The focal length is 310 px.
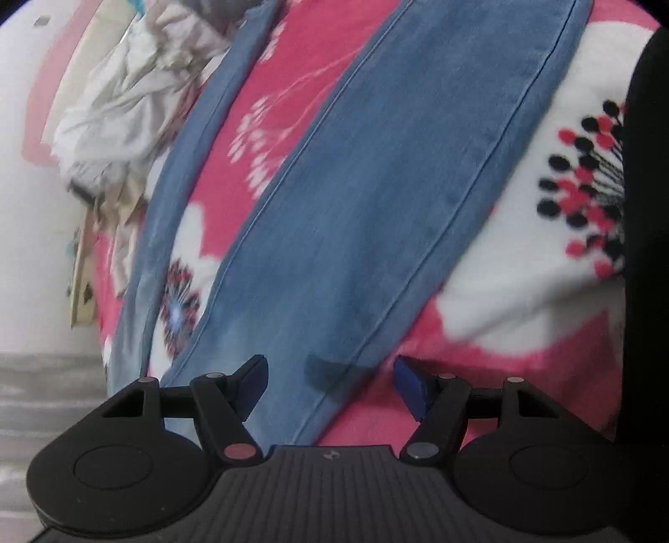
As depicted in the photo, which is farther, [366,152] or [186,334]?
[186,334]

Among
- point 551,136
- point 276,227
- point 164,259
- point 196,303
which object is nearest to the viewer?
point 551,136

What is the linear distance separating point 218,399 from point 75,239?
1.64 meters

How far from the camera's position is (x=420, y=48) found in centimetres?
14.4

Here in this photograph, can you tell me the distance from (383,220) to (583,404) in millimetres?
130

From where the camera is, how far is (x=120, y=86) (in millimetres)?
349

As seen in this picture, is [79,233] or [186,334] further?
[79,233]

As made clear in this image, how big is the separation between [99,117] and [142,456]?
0.58m

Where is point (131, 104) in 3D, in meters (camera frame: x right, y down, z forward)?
(-0.330, -0.304, 0.361)

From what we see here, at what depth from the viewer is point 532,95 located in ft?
0.34

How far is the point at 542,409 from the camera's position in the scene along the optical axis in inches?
2.67

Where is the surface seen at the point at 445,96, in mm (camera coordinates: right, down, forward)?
(60, -104, 136)

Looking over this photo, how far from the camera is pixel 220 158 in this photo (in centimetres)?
28.7

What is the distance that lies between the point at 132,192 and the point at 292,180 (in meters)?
0.42

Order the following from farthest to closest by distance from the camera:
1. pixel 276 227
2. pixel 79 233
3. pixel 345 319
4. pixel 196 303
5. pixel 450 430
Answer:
1. pixel 79 233
2. pixel 196 303
3. pixel 276 227
4. pixel 345 319
5. pixel 450 430

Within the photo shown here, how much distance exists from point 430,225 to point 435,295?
1.29 inches

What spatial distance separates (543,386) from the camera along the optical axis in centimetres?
10.1

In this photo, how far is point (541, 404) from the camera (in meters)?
0.07

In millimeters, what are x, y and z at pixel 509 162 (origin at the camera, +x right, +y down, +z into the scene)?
(80, -58, 117)

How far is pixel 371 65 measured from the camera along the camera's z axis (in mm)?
166

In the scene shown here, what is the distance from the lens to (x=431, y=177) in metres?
0.14

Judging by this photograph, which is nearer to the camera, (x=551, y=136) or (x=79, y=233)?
(x=551, y=136)

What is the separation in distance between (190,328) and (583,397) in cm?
32.4
